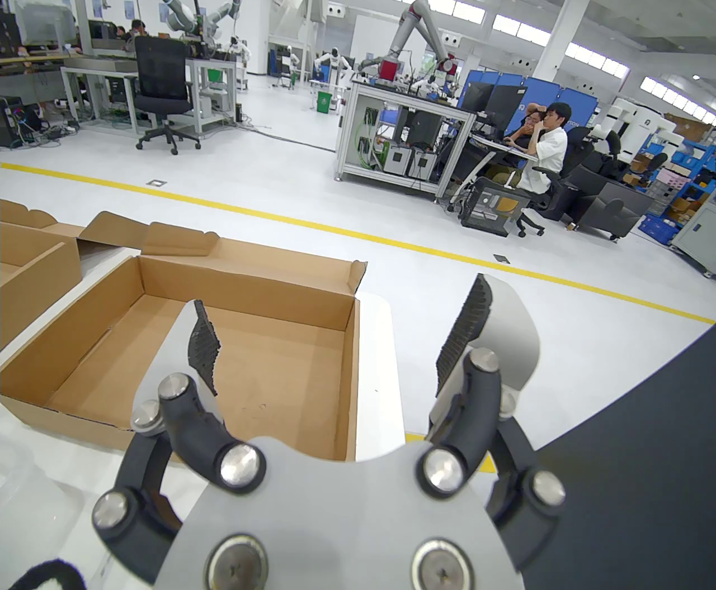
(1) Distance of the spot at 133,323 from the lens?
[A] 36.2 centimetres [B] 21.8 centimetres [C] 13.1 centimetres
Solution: [A]
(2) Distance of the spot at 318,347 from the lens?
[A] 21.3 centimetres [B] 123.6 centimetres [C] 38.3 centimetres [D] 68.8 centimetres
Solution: [C]
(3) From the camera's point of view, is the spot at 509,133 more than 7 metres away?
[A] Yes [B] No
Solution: [B]
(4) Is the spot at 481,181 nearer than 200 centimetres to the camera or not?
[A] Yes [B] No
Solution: [B]
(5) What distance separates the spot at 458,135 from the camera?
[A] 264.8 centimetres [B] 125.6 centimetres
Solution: [A]
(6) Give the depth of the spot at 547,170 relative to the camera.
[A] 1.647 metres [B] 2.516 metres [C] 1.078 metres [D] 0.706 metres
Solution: [B]
